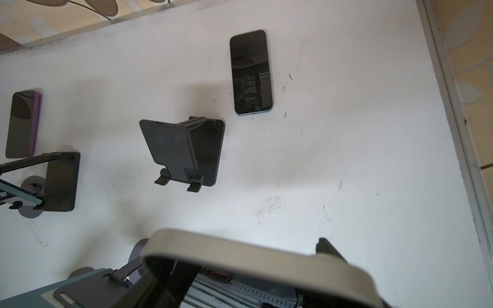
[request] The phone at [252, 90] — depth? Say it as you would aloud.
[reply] Thirty-two centimetres.
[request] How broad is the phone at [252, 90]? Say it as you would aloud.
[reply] Seven centimetres.
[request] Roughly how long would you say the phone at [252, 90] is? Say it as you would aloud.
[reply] Fifteen centimetres.
